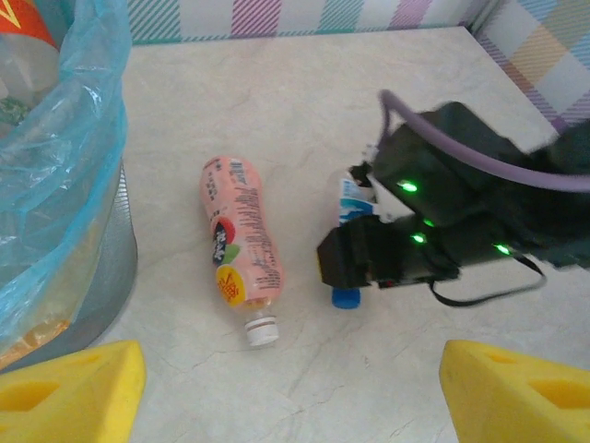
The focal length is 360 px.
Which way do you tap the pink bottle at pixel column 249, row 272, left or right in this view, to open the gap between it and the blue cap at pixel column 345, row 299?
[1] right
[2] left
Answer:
[2]
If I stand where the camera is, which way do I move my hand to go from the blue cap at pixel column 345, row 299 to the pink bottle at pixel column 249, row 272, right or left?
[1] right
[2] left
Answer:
[2]
